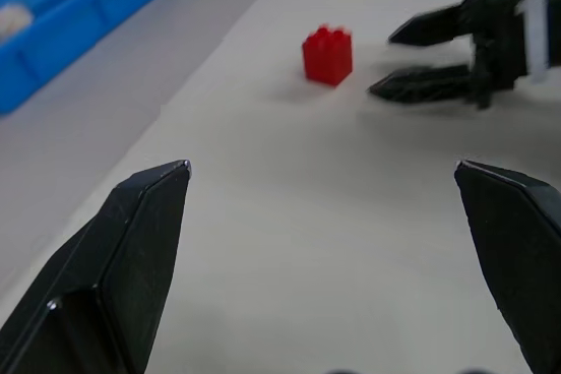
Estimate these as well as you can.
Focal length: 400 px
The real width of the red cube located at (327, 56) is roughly 4 cm.
